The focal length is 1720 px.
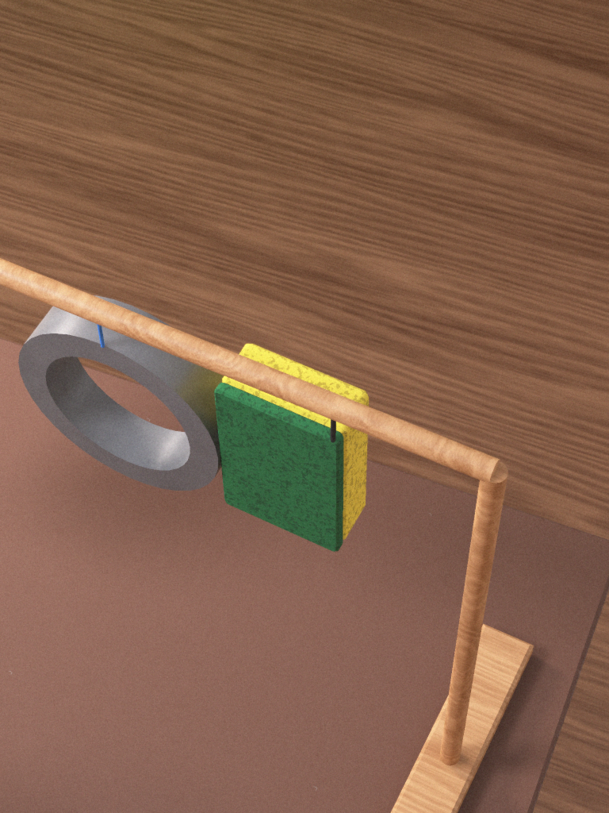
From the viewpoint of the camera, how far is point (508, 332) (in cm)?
207.7

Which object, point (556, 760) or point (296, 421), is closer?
point (296, 421)

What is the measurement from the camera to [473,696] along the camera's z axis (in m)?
0.92

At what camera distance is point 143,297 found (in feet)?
6.92

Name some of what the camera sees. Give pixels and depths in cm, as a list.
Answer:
- sponge (291, 456): 73.7 cm

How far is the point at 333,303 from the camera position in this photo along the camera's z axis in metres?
2.10

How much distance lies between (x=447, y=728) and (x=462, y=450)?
240 millimetres

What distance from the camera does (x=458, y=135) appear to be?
2260mm

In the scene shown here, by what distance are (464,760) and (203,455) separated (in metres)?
0.24

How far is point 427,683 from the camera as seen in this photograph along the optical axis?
93.9 centimetres

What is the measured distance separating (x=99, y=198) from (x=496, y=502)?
1584 millimetres

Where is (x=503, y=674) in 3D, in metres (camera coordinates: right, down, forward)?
(0.107, 0.144, 0.929)

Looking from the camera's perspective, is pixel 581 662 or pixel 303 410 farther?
pixel 581 662

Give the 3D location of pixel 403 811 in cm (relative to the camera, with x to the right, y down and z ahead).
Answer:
(5.1, 20.8, 88.5)

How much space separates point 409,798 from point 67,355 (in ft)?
0.99

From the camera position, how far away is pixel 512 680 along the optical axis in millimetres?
927

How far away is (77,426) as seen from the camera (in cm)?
81.3

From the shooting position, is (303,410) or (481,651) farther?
(481,651)
